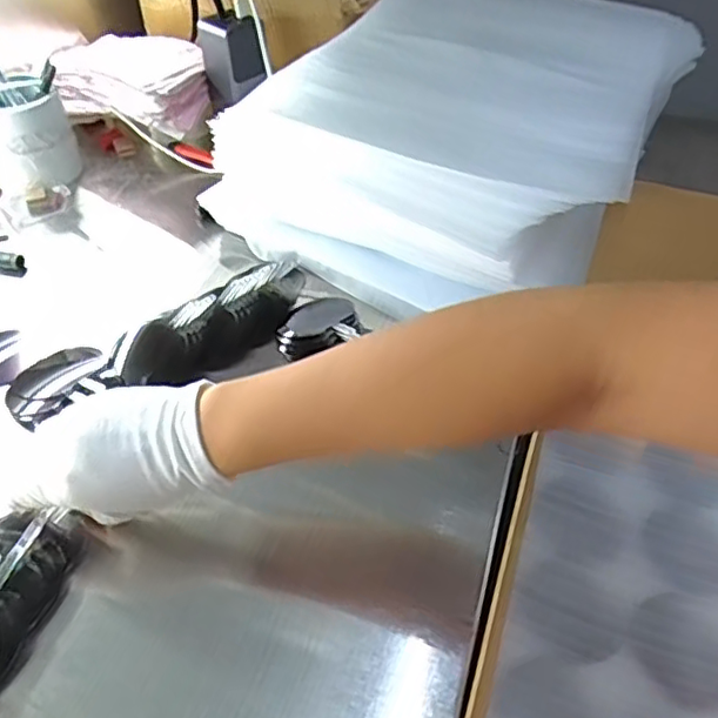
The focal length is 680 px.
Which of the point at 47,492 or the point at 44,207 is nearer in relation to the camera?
the point at 47,492

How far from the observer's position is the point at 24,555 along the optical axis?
0.41 metres

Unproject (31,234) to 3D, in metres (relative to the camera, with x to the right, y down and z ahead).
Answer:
(-0.371, -0.142, 0.781)

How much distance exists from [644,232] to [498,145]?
0.14 meters

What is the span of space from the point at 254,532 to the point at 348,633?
13.2 centimetres

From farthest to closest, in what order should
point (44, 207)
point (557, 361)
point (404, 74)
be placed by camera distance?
point (44, 207) > point (404, 74) > point (557, 361)

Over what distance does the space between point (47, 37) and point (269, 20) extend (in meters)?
0.28

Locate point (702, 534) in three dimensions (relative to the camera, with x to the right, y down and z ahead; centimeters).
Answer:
(23.1, 11.8, 45.2)

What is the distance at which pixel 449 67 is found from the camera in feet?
2.08

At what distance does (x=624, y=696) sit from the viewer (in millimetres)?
385

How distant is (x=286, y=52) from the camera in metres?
0.82

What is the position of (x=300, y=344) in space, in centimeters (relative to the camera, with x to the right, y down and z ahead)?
(-4.5, -1.1, 52.7)

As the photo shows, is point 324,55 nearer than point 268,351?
No

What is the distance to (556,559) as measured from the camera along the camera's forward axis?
0.43 m

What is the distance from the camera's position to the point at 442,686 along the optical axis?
36.1 cm

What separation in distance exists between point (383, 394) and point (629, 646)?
219mm

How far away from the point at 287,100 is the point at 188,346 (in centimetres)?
25.0

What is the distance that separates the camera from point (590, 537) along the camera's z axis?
0.45 metres

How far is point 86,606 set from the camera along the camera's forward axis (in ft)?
1.31

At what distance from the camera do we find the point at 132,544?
1.448 ft

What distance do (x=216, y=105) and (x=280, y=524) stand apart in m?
0.51

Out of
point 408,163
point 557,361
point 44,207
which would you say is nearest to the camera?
point 557,361

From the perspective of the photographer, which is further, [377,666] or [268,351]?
[268,351]
